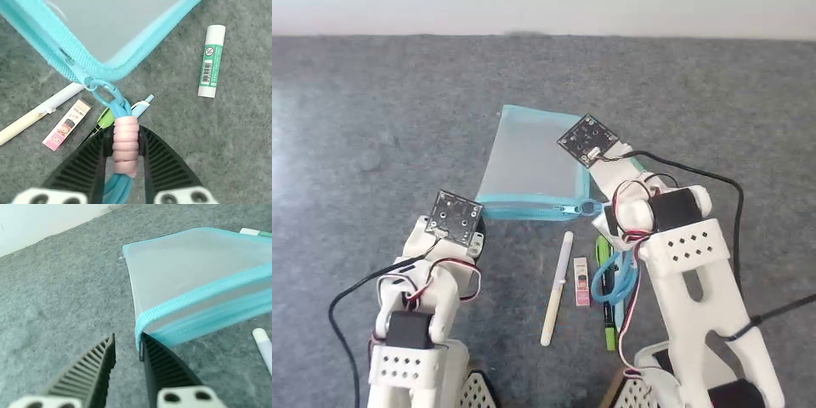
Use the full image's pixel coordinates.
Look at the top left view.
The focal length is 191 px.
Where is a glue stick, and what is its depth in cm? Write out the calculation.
Position in the image: (211, 61)
Edge pixels: (205, 96), (217, 24)
Span in pixels = sqrt((217 - 205)**2 + (96 - 24)**2) = 73 px
Real span ~ 8.2 cm
Distance from the camera = focal length * real span / span in pixels = 191 * 8.2 / 73 = 21.5 cm
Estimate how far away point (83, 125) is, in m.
0.215
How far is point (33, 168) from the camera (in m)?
0.211
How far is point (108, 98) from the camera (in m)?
0.217
